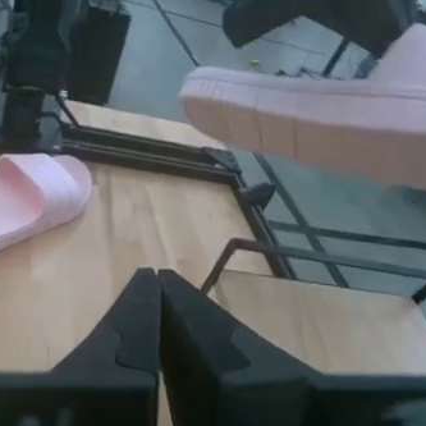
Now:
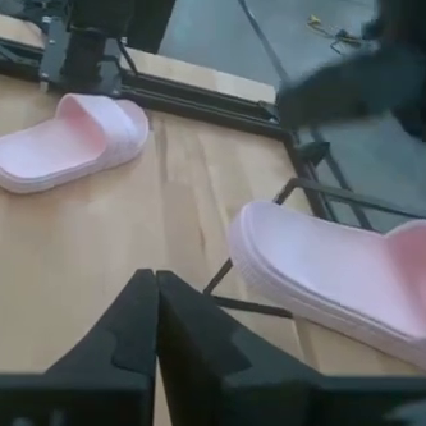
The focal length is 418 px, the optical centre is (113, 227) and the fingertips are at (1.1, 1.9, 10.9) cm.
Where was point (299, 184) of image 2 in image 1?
[240, 246]
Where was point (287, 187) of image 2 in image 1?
[229, 247]
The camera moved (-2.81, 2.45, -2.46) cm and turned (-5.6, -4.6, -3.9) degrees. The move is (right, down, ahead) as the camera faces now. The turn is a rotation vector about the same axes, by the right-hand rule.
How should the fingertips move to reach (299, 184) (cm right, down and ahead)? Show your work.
Match in image 1: (240, 246)
Lens distortion: small
Without the rotation = (240, 246) rotated by (5.6, 4.6, 3.9) degrees = (277, 215)
Shift in y = 215 - 184 = 31 px
Pixels from centre = 215 - 227 = -12 px
Depth = (focal length · move down - pixels from centre · move ahead) / shift = (418 · 2.45 - (-12) · (-2.46)) / 31 = (1024.1 - 29.52) / 31 = 994.58 / 31 = 32.1 cm
Right of the camera = (x - centre x) · depth / focal length = (299 - 113) · 32.1 / 418 = 14.3 cm
Down from the camera = (y - centre y) · depth / focal length = (184 - 227) · 32.1 / 418 = -3.3 cm
Offset = (right, down, depth) - fingertips = (14.3, -3.3, 32.1) - (1.1, 1.9, 10.9) = (13.2, -5.2, 21.2) cm
Between the fingers? no
